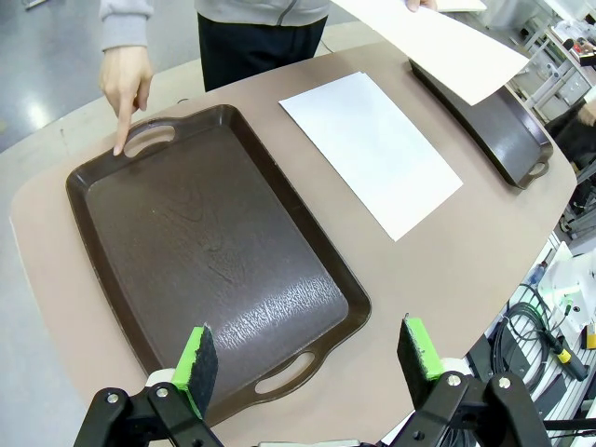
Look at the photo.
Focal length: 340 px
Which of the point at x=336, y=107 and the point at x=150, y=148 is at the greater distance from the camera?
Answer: the point at x=336, y=107
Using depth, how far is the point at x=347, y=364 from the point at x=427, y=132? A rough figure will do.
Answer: 46 cm
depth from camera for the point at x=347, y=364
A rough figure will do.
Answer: 41 cm
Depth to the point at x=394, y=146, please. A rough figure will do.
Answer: 57 cm
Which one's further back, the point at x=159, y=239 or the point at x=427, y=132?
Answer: the point at x=427, y=132
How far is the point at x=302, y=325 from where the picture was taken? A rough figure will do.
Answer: 42 cm
